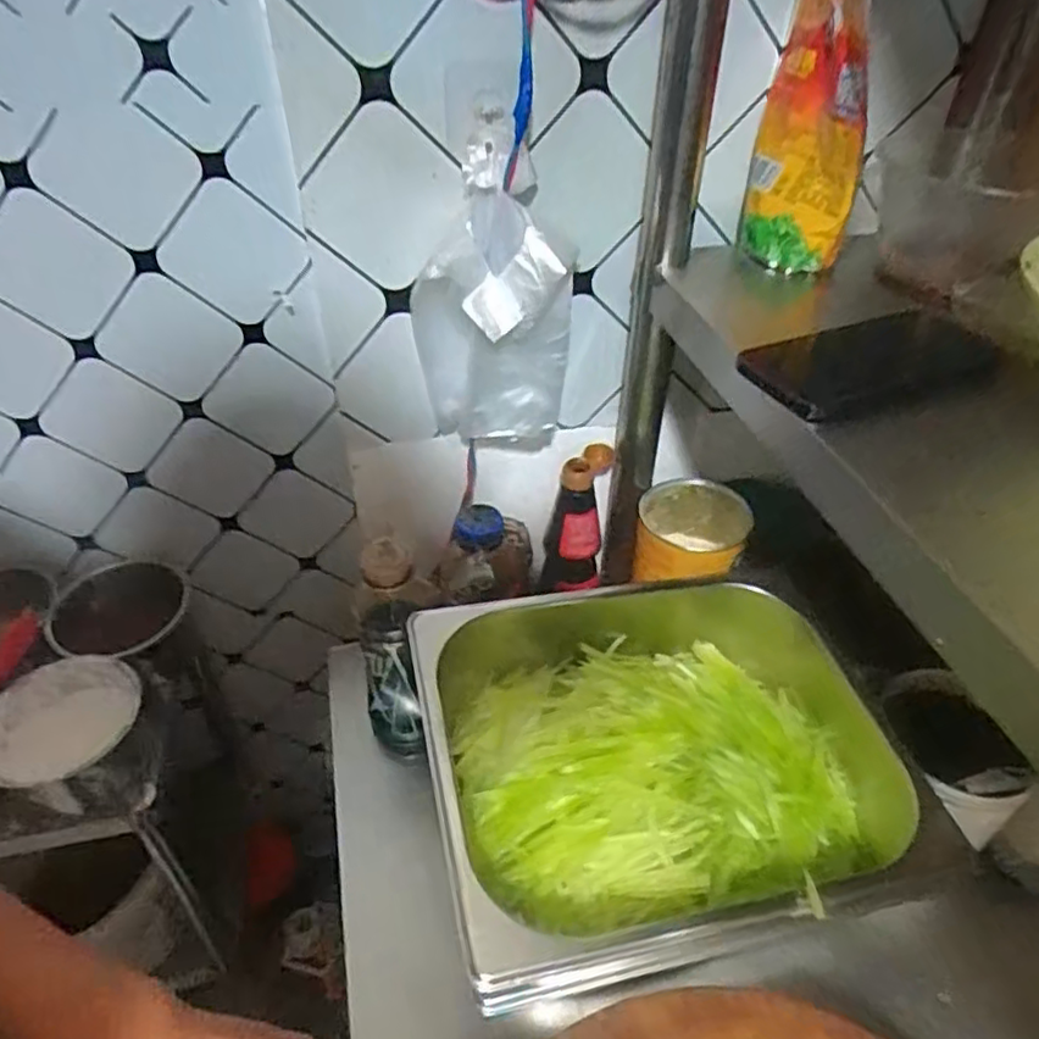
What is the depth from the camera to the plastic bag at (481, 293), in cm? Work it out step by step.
Edges: (492, 94), (466, 442)
Physical size across the line of sight ≈ 26.7 cm
Apparent size = sqrt((492 - 466)^2 + (442 - 94)^2) = 349 px
Focal length ≈ 750 px
Depth = focal length * physical size / apparent size = 750 * 26.7 / 349 = 57.4 cm
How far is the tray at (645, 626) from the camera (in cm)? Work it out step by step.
Edges: (446, 854), (911, 771)
Physical size across the line of sight ≈ 34.8 cm
Apparent size = sqrt((911 - 446)^2 + (854 - 771)^2) = 472 px
Depth = focal length * physical size / apparent size = 750 * 34.8 / 472 = 55.3 cm
